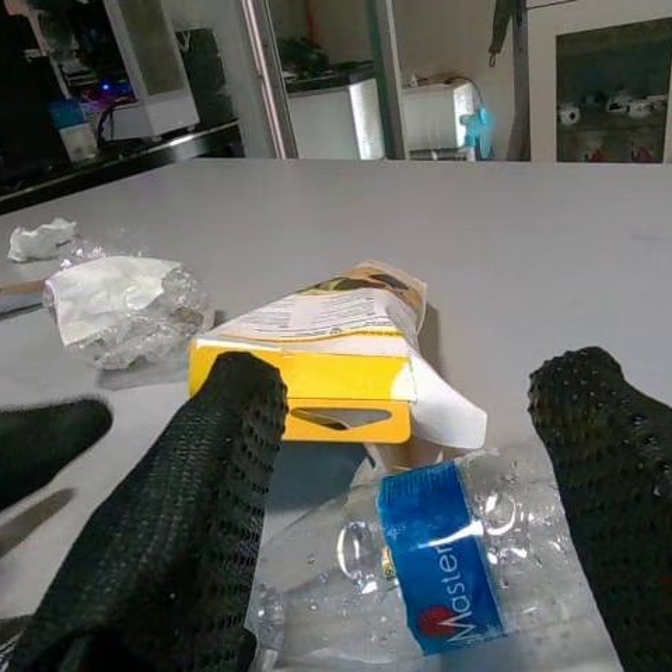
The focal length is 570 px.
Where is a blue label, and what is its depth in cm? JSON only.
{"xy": [444, 559], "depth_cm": 14.5}
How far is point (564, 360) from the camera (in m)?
0.098
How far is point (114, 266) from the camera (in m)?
0.359
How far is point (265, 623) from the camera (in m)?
0.164
